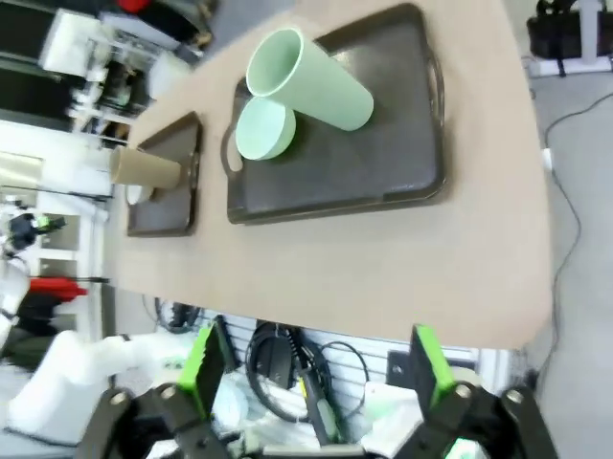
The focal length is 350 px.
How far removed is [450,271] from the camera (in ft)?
1.208

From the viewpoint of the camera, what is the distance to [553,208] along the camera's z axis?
1027 mm

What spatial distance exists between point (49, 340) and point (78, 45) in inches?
123.26

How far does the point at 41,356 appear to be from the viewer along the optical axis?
289.7 cm

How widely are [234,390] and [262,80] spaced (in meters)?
0.698

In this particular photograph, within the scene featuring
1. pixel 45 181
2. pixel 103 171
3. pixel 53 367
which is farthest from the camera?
pixel 103 171

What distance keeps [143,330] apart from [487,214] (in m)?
3.215

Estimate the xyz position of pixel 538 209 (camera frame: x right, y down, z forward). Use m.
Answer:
(0.237, -0.029, 0.306)

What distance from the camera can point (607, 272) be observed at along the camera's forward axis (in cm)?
87.4

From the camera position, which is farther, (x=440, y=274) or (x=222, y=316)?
(x=222, y=316)

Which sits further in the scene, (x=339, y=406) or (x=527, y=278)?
(x=339, y=406)

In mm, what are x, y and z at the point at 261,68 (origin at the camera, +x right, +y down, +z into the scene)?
(-59, -203, 379)

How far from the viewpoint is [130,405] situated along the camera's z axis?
87mm

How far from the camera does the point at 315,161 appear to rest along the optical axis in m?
0.505

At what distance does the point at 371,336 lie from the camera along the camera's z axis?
1.407 ft

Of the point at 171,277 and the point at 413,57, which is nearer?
the point at 413,57

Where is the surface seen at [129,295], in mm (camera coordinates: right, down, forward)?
(-1824, 588, 3143)

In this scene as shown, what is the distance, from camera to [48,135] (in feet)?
10.301

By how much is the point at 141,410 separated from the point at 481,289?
347mm

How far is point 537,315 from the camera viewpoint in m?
0.297

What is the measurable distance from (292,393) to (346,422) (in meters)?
0.145

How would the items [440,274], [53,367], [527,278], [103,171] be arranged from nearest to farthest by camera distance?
[527,278], [440,274], [53,367], [103,171]

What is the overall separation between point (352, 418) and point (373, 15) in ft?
2.254
